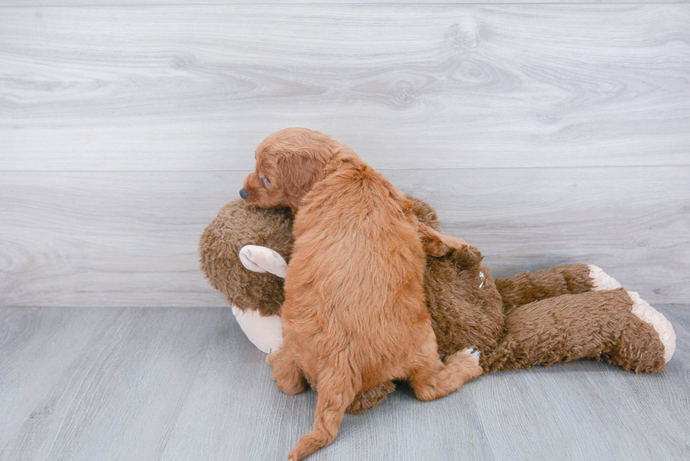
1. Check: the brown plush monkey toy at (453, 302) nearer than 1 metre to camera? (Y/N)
Y
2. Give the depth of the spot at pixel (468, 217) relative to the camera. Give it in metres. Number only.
0.799
